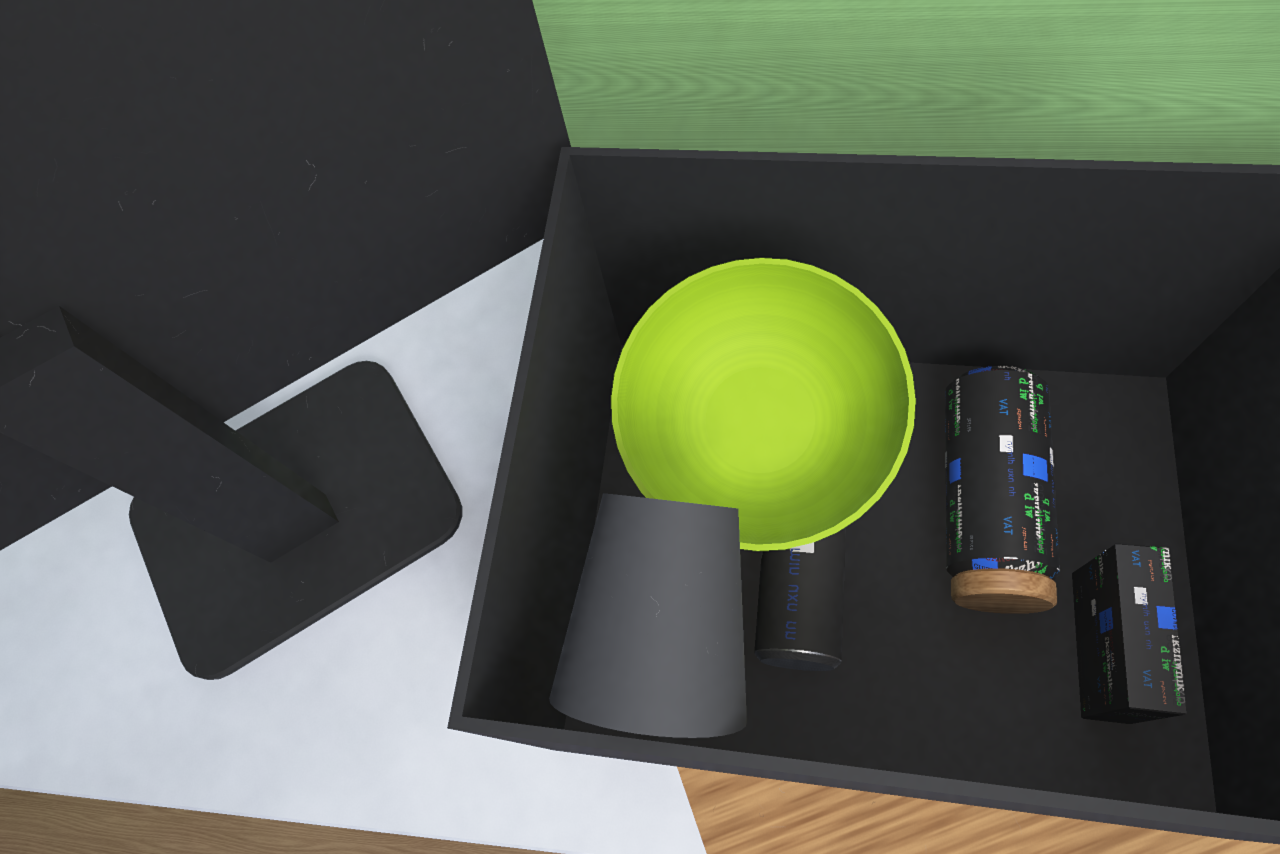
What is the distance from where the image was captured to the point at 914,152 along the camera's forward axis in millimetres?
919

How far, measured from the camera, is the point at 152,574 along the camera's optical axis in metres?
0.624

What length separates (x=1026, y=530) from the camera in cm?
51.1

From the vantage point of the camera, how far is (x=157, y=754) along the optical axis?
0.583 metres

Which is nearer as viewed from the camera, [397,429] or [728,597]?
[728,597]

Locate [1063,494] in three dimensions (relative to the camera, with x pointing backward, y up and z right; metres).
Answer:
(-0.581, -0.046, 0.286)

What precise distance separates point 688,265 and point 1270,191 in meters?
0.306

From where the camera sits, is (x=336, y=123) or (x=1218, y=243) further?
(x=1218, y=243)

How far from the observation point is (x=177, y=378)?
46.3 cm

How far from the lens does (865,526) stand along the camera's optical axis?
58.7 centimetres

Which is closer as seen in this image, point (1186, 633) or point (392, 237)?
point (392, 237)

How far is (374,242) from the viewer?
462 millimetres

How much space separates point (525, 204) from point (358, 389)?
0.797 feet

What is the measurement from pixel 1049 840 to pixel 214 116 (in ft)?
1.899

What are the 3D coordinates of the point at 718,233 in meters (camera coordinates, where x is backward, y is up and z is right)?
(-0.513, 0.115, 0.047)

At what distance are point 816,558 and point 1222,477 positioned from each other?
24.9cm

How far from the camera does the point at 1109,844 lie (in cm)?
50.2

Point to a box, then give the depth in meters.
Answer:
(1127, 636), 0.474 meters

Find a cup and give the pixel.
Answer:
(657, 622)
